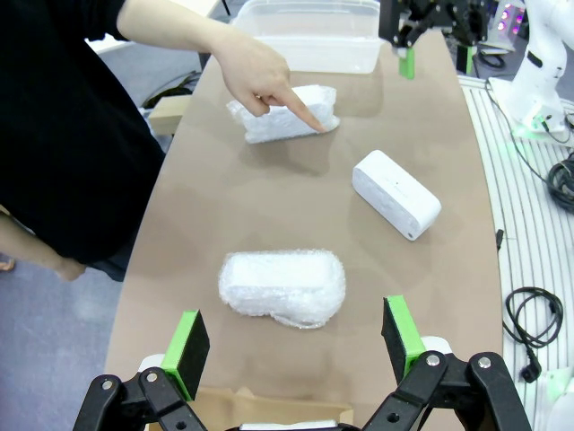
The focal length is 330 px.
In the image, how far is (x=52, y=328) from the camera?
4.614ft

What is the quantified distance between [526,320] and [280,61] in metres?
0.642

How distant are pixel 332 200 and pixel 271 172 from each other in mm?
116

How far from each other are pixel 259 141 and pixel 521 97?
2.303ft

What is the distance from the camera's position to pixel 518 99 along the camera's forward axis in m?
0.684

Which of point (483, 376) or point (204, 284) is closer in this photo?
point (483, 376)

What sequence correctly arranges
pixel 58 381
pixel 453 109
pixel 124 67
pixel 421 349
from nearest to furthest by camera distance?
1. pixel 421 349
2. pixel 453 109
3. pixel 58 381
4. pixel 124 67

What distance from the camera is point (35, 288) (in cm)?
151.9

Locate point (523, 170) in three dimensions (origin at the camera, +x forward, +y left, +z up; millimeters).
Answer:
(667, -579, 127)

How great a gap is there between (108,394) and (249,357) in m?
0.361

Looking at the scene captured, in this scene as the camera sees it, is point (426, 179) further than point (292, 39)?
No

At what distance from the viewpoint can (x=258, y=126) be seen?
1.754 feet

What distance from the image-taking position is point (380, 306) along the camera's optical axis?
0.437m

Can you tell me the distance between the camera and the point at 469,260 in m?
0.452

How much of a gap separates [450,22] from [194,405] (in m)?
0.589

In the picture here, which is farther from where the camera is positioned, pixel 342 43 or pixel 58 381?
pixel 58 381

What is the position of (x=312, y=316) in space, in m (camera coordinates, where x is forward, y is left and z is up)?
(0.372, -0.024, -0.112)

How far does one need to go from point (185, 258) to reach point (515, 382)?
64.3 cm

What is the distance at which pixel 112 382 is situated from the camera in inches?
3.55

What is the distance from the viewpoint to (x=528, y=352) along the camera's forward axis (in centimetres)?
46.6

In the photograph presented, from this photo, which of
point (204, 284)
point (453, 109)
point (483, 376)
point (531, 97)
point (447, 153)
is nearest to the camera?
point (483, 376)

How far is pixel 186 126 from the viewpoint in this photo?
62.5 centimetres

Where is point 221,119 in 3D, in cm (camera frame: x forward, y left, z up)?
(62.3, 14.2, 20.2)
